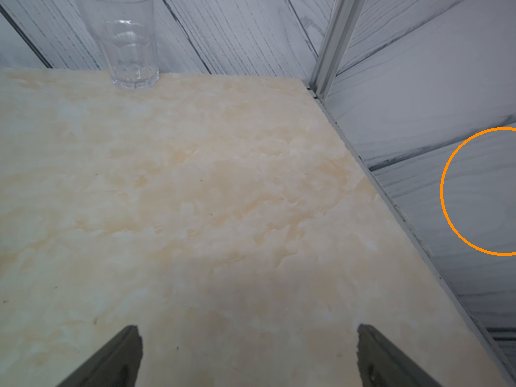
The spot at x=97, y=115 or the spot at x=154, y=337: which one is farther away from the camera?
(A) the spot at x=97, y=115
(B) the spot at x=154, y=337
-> A
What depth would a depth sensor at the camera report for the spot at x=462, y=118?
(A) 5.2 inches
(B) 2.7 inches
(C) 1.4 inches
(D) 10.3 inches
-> D
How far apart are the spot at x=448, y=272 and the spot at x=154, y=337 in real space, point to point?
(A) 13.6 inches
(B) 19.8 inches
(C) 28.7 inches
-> A
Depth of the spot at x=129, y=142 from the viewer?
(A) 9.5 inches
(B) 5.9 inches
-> A
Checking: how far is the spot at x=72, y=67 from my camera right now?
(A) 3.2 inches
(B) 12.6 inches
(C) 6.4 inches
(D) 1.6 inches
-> B
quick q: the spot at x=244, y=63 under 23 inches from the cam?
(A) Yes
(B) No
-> A
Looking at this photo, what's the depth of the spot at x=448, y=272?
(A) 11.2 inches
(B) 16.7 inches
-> A
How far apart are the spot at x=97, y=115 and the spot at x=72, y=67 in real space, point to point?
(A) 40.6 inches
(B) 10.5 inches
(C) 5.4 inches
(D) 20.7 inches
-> C
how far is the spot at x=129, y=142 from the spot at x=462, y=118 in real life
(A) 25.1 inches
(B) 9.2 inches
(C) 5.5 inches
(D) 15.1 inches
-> D
